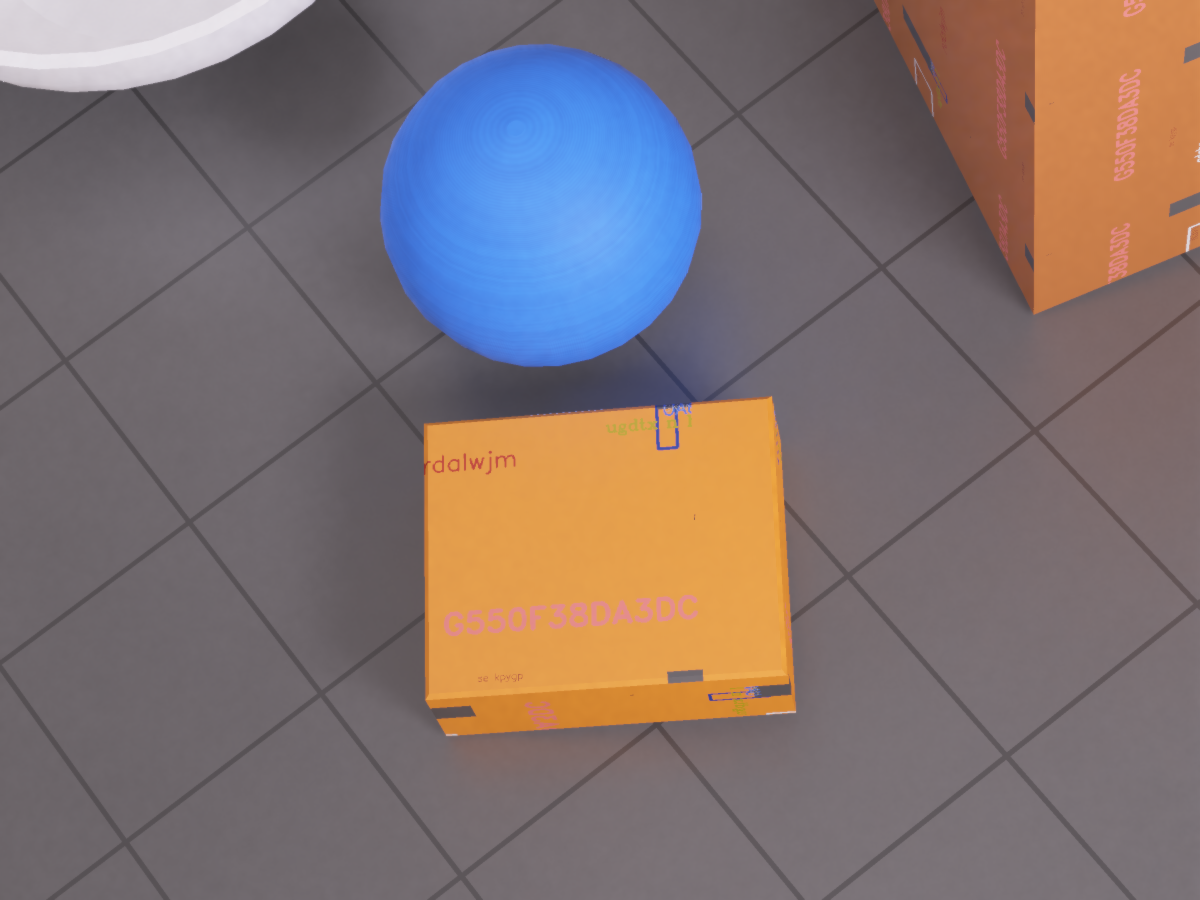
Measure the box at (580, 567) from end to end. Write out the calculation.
Physical size ≈ 6.2 cm
Edge pixels: (425, 578), (786, 554)
Size in the image = √((786 - 425)² + (578 - 554)²) = 362 px
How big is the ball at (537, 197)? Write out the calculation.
Physical size ≈ 5.5 cm
Edge pixels: (475, 58), (606, 350)
Size in the image = √((606 - 475)² + (350 - 58)²) = 320 px
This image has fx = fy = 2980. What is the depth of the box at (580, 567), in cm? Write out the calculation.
Depth = focal length · physical size / size in the image = 2980 · 6.2 / 362 = 51.0 cm
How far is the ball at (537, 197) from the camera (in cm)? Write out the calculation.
Depth = focal length · physical size / size in the image = 2980 · 5.5 / 320 = 51.2 cm
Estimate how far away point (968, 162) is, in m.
0.54
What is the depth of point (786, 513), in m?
0.53
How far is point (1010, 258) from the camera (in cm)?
53.6
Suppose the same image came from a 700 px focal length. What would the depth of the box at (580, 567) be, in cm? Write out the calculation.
Depth = focal length · physical size / size in the image = 700 · 6.2 / 362 = 12.0 cm
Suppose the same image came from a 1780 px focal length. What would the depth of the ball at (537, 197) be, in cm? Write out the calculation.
Depth = focal length · physical size / size in the image = 1780 · 5.5 / 320 = 30.6 cm
